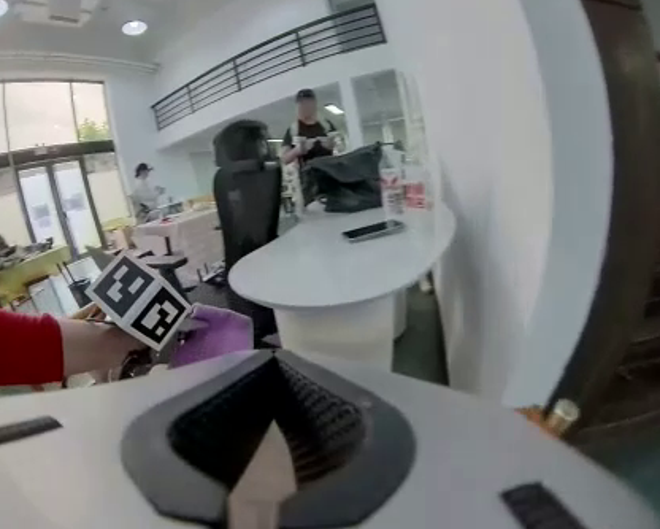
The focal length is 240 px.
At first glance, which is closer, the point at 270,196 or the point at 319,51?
the point at 270,196

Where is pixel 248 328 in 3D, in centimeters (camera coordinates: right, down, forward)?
(-14.4, 11.8, 41.4)

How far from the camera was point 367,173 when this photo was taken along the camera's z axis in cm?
90.2

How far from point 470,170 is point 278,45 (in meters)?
4.43

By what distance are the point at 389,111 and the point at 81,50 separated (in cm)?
600.3

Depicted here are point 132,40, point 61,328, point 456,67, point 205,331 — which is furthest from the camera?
point 132,40

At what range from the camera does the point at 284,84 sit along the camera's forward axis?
3.35 meters

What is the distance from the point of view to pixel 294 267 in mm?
484

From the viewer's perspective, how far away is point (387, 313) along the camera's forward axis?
50.3cm

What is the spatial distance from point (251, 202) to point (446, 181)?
781 mm

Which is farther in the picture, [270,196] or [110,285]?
[270,196]

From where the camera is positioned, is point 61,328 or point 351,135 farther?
point 351,135

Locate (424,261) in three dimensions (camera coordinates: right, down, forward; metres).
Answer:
(0.169, -0.004, 0.432)

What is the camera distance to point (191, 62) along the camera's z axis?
3.35m

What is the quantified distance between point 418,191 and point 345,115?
3.62m

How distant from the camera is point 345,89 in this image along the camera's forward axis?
10.594 ft

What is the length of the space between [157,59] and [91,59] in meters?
1.61

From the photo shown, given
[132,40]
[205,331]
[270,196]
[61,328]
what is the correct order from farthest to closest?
1. [132,40]
2. [270,196]
3. [205,331]
4. [61,328]

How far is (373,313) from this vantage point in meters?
0.46

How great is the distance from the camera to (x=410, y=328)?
1326mm

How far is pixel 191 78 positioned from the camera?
3511 millimetres

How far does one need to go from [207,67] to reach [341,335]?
547.6 cm

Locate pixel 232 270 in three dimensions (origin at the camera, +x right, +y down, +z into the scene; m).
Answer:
(-0.211, 0.017, 0.493)
